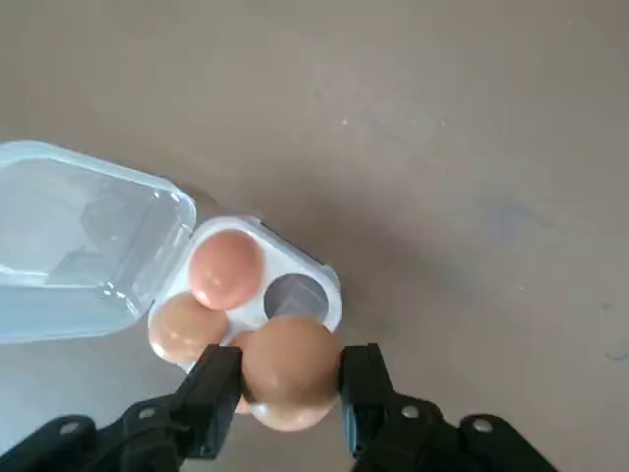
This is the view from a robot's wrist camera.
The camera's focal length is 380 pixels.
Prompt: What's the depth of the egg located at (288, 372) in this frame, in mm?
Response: 121 millimetres

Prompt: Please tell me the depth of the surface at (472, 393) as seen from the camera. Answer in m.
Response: 0.26 metres

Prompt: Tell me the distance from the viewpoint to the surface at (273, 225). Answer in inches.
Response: 10 inches

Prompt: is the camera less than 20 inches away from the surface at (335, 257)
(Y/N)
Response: Y

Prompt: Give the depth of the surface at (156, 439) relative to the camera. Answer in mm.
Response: 86 millimetres

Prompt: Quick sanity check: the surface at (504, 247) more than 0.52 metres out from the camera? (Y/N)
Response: N

